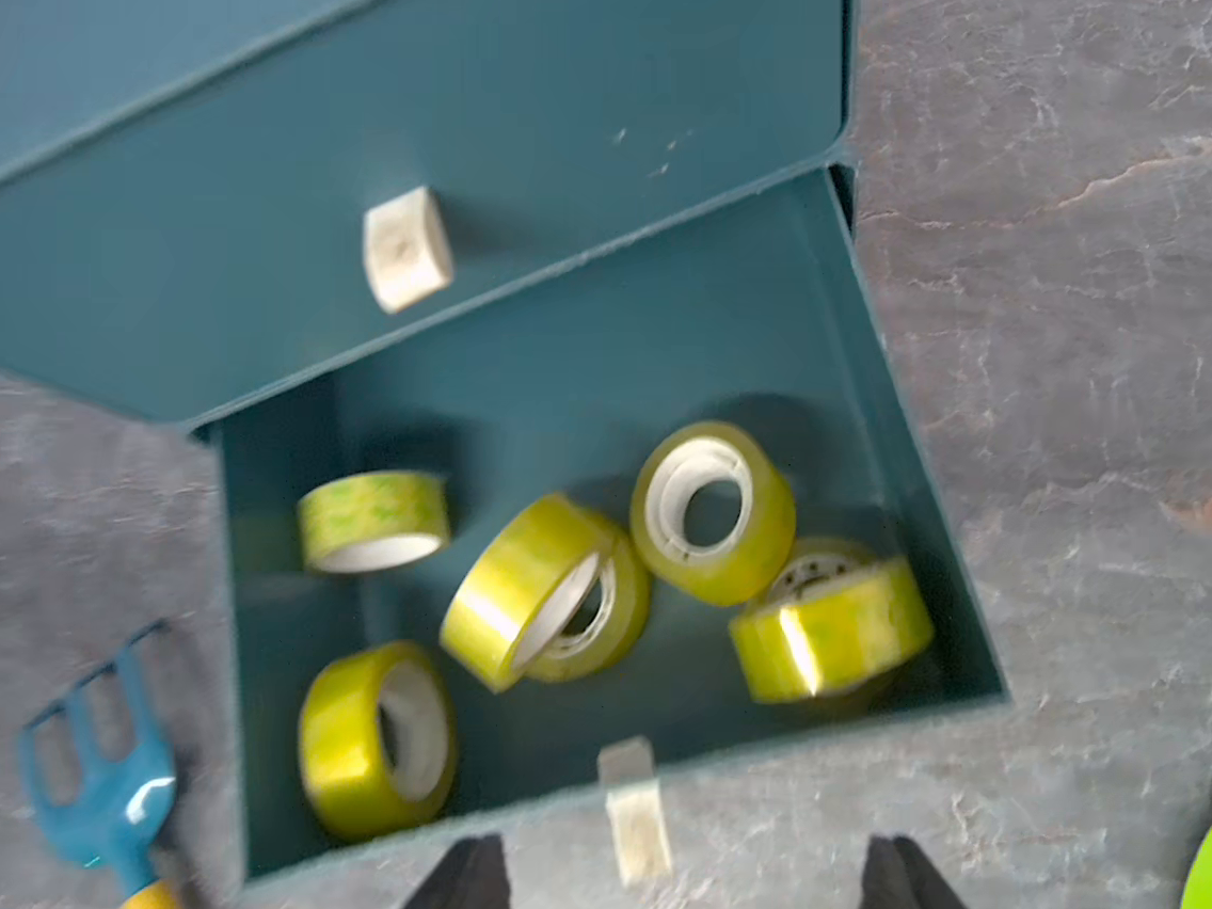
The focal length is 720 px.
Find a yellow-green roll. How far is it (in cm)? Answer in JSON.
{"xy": [376, 790], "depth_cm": 19.2}
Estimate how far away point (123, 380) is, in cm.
16.2
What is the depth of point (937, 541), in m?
0.177
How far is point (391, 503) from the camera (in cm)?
21.6
